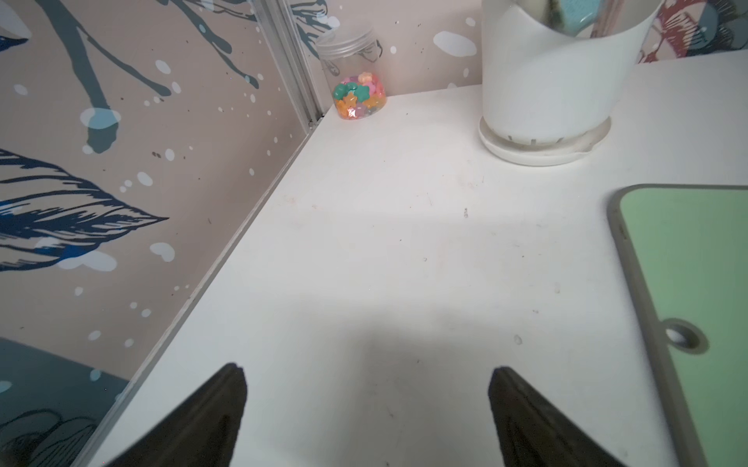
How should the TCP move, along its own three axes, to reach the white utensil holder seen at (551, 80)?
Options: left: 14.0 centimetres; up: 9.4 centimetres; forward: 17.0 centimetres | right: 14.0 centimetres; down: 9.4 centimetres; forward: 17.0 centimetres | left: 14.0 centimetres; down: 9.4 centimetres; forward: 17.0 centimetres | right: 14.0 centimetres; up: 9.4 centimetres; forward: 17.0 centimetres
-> right: 14.0 centimetres; up: 9.4 centimetres; forward: 17.0 centimetres
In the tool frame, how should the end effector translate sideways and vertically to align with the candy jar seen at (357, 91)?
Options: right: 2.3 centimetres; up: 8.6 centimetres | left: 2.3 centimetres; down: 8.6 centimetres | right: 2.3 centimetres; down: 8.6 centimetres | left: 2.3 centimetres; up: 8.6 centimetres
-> left: 2.3 centimetres; up: 8.6 centimetres
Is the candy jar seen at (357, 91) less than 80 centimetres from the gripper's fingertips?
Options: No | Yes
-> Yes
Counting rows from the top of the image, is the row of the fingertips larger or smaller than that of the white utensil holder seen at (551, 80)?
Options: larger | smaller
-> larger
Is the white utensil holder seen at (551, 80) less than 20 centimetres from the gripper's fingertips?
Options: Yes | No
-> No
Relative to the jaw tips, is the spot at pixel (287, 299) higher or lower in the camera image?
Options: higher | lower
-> higher
